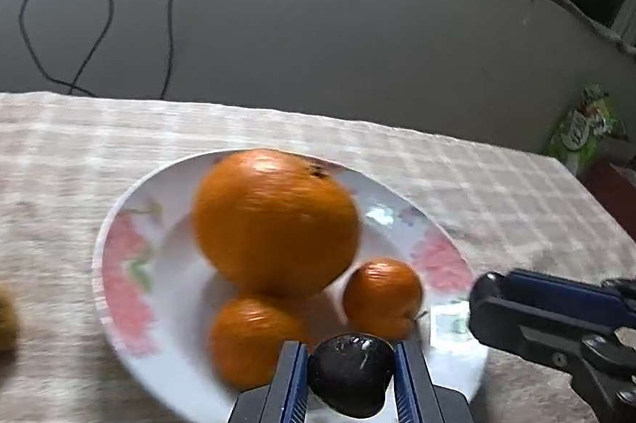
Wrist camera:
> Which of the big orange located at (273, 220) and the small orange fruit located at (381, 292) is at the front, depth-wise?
The big orange.
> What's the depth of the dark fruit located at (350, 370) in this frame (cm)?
11.3 centimeters.
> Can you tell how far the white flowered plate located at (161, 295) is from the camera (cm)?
17.1 centimeters.
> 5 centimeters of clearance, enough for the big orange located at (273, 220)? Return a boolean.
False
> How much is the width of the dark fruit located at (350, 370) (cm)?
2.2 centimeters.
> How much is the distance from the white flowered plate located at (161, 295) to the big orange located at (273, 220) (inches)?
2.4 inches.
